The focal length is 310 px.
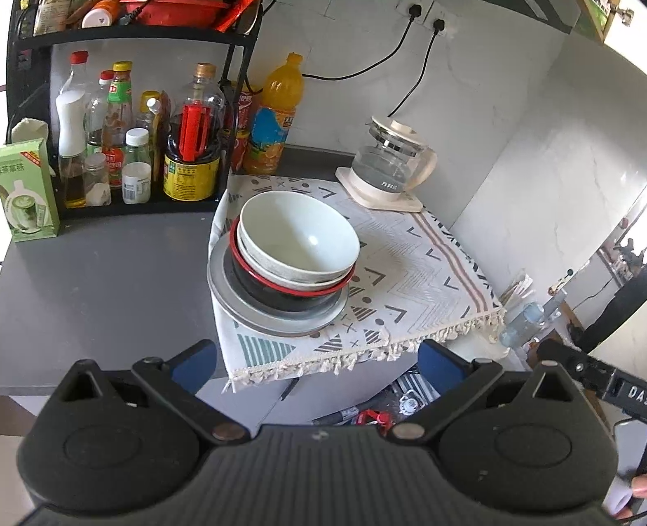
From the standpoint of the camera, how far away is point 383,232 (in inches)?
26.95

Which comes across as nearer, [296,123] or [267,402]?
[267,402]

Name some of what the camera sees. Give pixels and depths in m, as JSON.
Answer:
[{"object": "plate", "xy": [276, 318], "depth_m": 0.376}, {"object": "bench", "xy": [96, 289], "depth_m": 0.351}]

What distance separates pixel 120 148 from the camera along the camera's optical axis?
41.4 cm

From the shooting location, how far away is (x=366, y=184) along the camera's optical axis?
0.721 metres

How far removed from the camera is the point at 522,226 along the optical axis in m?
1.093

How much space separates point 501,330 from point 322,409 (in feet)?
2.408

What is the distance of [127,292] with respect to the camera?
1.214ft

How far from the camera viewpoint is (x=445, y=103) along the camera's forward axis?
82.1 cm

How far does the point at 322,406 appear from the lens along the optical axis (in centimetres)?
82.1

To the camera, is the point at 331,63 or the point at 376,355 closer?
the point at 376,355

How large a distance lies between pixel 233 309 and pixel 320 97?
1.856 ft

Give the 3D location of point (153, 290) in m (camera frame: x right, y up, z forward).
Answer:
(-0.243, -0.038, 0.390)

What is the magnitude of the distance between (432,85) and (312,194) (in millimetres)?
508

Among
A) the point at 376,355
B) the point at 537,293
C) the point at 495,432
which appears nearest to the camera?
the point at 495,432

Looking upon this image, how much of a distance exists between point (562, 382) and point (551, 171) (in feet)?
4.211

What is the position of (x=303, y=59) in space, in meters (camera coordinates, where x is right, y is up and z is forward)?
(-0.044, 0.456, 0.579)

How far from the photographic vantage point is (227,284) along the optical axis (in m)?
0.383
